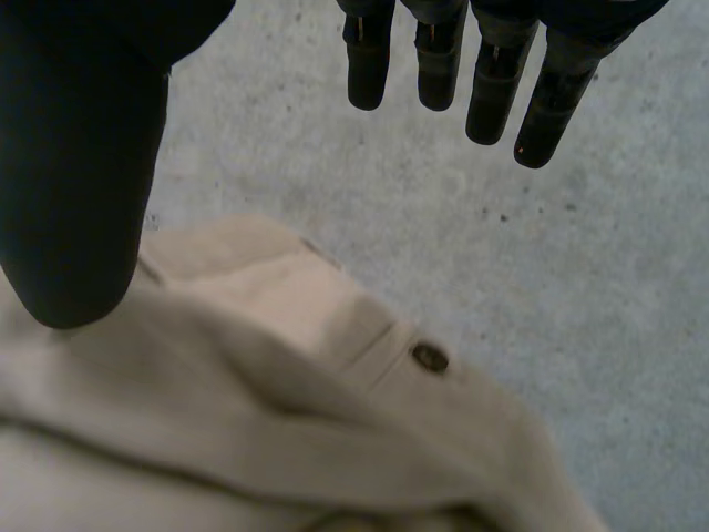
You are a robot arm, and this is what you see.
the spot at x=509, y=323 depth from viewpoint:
52.3 cm
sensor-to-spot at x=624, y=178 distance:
48.3 cm
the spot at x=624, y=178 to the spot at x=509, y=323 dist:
20.6 cm
